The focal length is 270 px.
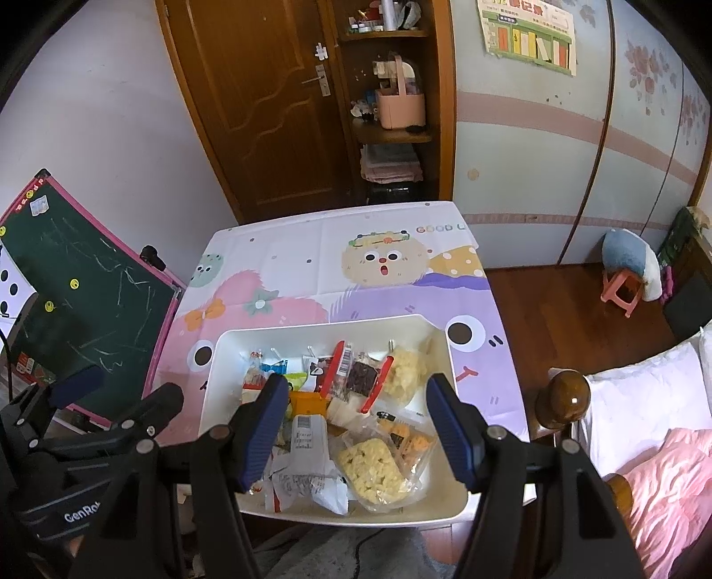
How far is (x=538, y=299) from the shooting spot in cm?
118.2

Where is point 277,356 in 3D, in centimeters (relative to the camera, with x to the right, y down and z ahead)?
(-12.5, 7.8, 41.2)

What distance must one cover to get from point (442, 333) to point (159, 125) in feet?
5.008

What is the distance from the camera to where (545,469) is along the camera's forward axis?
2.48 inches

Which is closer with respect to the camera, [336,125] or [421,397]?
[421,397]

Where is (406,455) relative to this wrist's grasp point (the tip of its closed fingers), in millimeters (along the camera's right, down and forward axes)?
(57, 135, 148)

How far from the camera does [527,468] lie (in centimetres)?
6.6

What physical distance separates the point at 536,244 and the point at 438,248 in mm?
1025

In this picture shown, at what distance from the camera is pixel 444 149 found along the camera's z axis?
2.640 feet

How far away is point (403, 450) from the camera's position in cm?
28.0

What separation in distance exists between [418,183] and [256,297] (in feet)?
3.251

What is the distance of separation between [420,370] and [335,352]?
119 mm

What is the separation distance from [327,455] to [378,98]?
45.28 inches

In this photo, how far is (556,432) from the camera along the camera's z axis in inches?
17.41

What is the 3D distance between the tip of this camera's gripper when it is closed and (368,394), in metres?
0.202

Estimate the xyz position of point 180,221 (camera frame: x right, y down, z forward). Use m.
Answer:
(-0.923, -0.447, 1.154)

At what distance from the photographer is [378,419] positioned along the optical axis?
315 millimetres

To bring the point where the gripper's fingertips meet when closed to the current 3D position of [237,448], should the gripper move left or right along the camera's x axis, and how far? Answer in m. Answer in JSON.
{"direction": "left", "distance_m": 0.040}

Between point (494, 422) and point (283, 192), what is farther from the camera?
point (283, 192)

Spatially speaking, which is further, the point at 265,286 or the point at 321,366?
the point at 265,286

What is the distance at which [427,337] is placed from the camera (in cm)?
37.0

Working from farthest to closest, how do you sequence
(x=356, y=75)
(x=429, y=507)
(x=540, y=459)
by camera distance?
(x=356, y=75) → (x=429, y=507) → (x=540, y=459)

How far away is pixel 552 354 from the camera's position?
999mm

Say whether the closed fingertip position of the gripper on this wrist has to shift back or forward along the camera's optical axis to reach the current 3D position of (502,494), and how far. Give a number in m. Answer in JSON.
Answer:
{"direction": "back", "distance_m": 0.075}

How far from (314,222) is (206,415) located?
0.496 m

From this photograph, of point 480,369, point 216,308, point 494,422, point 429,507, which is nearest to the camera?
point 429,507

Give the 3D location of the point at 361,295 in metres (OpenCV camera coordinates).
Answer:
(0.009, -0.021, 0.484)
